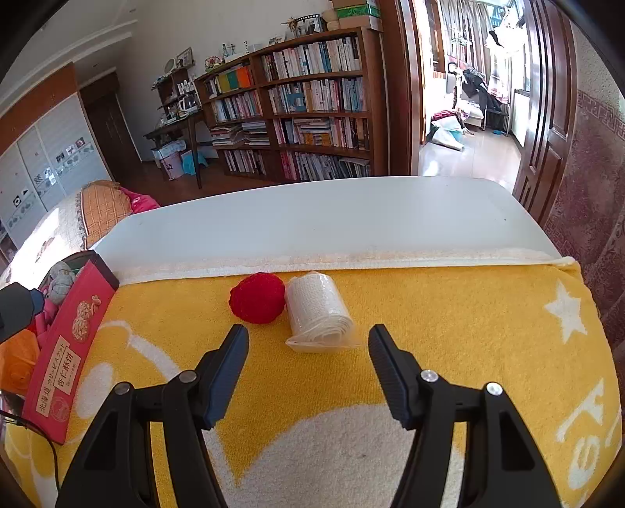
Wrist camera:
**Looking at this photo, what's the depth of pixel (x=478, y=175) (cm)?**
169.4 centimetres.

**Depth reading at pixel (x=231, y=203) (cm)?**
34.8 centimetres.

**Give the depth of pixel (x=287, y=438) relative to the camera. Use cm.**
11.4 centimetres.

**Pixel (x=446, y=124) vs pixel (x=272, y=246), which is nearer the lens?**
Pixel (x=272, y=246).

**From the camera's point of view, which is nearer: pixel (x=213, y=111) or pixel (x=434, y=332)?**
Pixel (x=434, y=332).

